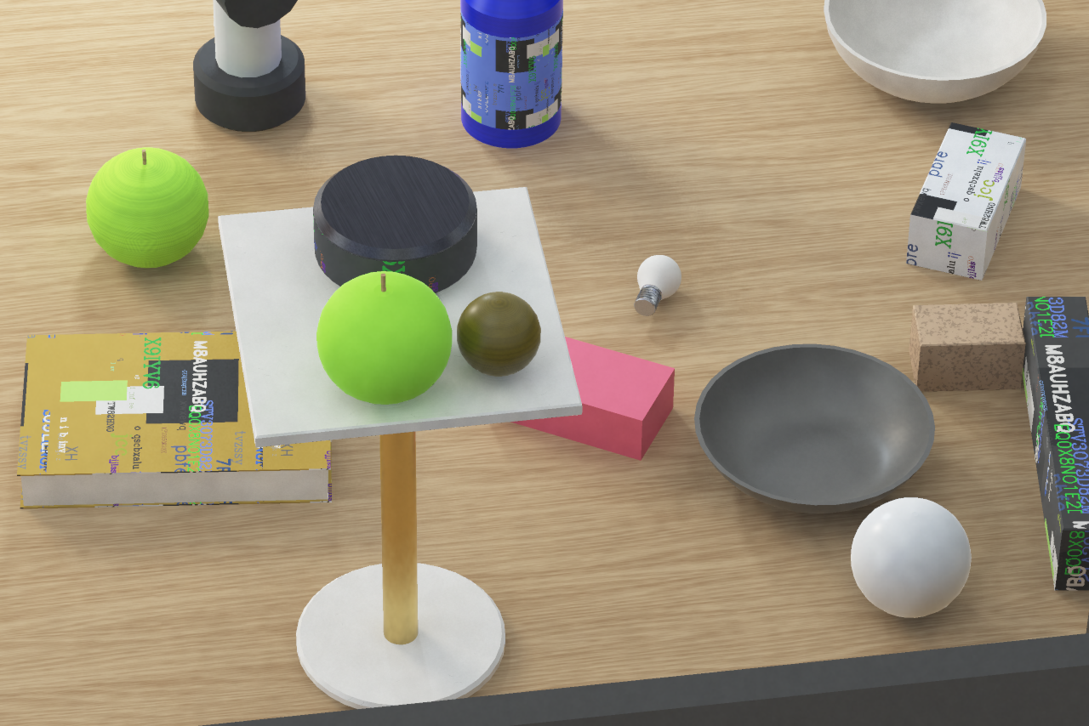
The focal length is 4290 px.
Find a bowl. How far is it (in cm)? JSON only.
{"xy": [814, 427], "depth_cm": 251.0}
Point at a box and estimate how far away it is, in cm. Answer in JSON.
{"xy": [966, 201], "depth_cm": 261.1}
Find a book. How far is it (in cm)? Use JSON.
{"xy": [151, 427], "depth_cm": 247.0}
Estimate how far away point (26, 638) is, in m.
2.378
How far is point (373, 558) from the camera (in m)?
2.429
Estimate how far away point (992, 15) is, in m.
2.792
